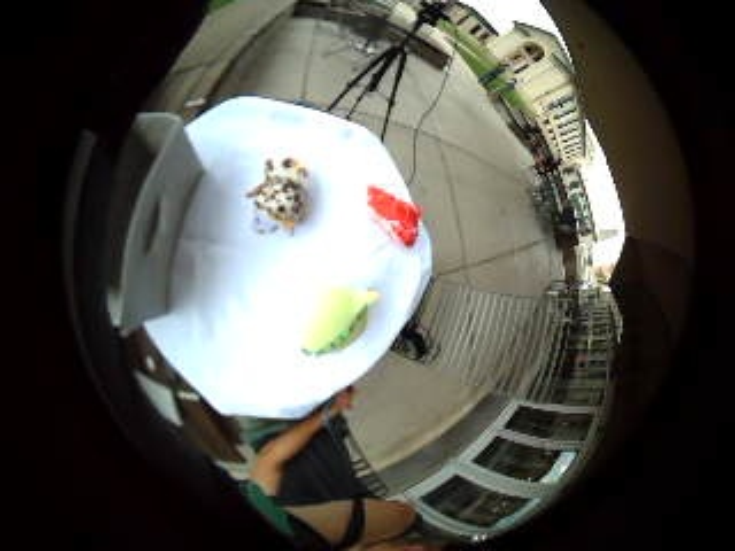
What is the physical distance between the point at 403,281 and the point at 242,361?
0.413 m

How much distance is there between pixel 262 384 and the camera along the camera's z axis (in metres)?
0.274

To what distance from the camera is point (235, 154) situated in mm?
269

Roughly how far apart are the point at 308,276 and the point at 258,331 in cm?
15.4

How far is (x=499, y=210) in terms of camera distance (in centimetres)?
214.6

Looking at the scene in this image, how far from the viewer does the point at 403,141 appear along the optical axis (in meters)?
1.435

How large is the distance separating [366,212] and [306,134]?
25.1 centimetres

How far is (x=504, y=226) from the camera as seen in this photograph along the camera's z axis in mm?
2179

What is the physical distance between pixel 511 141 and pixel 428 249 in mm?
5192

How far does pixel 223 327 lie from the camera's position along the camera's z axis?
258 millimetres

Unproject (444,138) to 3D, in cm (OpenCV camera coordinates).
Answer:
(86.7, -153.9, 171.7)

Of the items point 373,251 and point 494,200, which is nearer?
point 373,251

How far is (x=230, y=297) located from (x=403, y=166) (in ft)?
5.179

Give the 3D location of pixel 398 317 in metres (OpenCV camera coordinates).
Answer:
(0.064, 0.135, 0.428)

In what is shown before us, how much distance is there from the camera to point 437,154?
5.345 ft

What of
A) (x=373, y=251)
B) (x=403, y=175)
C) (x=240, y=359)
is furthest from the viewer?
(x=403, y=175)

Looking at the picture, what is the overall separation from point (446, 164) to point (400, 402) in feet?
8.184

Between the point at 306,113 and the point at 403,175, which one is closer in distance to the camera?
the point at 306,113

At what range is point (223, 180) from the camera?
26.4 centimetres

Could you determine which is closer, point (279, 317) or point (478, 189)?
point (279, 317)

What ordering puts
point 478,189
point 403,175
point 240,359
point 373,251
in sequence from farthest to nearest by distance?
1. point 478,189
2. point 403,175
3. point 373,251
4. point 240,359

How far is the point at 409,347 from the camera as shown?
2.843ft

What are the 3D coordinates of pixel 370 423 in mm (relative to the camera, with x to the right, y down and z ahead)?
(-20, 1403, 1178)
